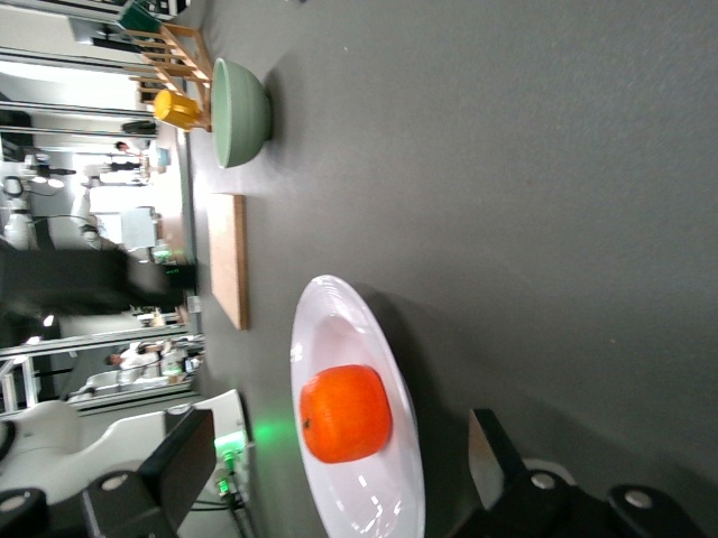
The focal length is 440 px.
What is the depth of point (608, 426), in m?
0.17
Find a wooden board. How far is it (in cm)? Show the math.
Pixel: (226, 207)
Edge pixels: (225, 195), (230, 319)
Span in the image = √((230 − 225)² + (319 − 195)²) = 124 px
True span ≈ 23.8 cm
Depth = focal length × true span / span in the image = 440 × 23.8 / 124 = 84.5 cm
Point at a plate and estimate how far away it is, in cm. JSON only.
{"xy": [370, 495], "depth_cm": 32.1}
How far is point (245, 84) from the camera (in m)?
0.51
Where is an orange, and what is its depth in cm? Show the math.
Pixel: (344, 411)
Edge pixels: (337, 367), (352, 459)
Span in the image = √((352 − 337)² + (459 − 367)²) = 93 px
True span ≈ 6.4 cm
Depth = focal length × true span / span in the image = 440 × 6.4 / 93 = 30.3 cm
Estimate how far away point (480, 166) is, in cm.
21.8
